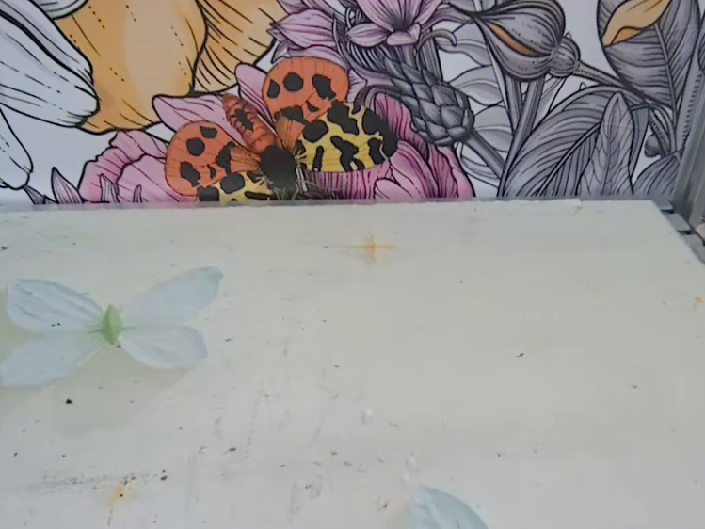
Range to the spot at (x=31, y=364)? Tell me briefly.
Roughly 309 millimetres.
What's the distance from my viewpoint to the spot at (x=548, y=334)? Tell me briefly.
The spot at (x=548, y=334) sits about 311 millimetres away.
Camera distance of the spot at (x=408, y=344)? Tell me briefly.
The depth is 310 millimetres.
Quick check: how far is the spot at (x=692, y=378) from the spot at (x=31, y=364)? Tell me briefly.
~307 millimetres
